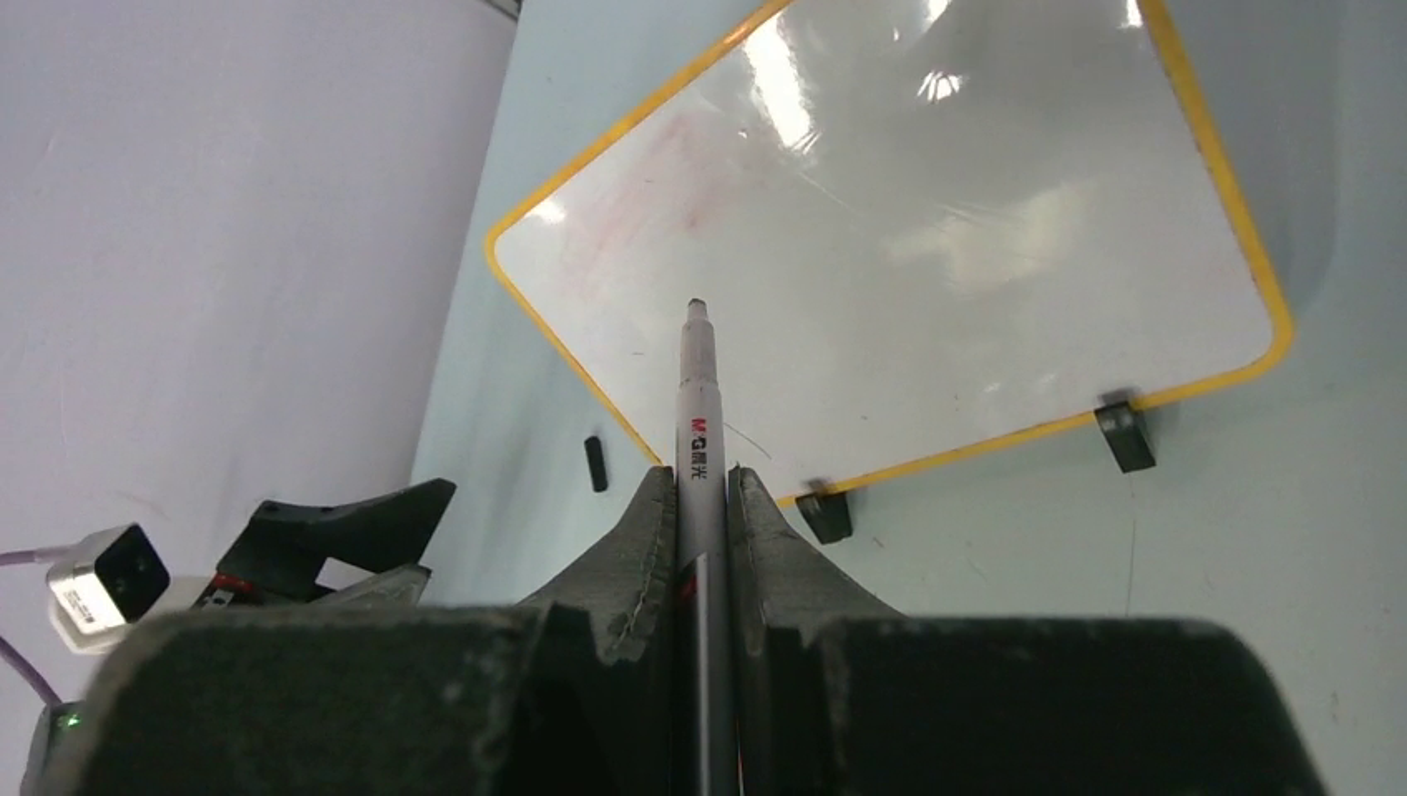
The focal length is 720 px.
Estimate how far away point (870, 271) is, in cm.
29.7
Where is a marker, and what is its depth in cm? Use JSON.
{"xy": [701, 465], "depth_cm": 13.1}
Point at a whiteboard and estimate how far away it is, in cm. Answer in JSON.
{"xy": [921, 178], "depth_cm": 26.6}
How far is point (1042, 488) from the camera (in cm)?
32.6
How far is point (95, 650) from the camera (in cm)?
35.2
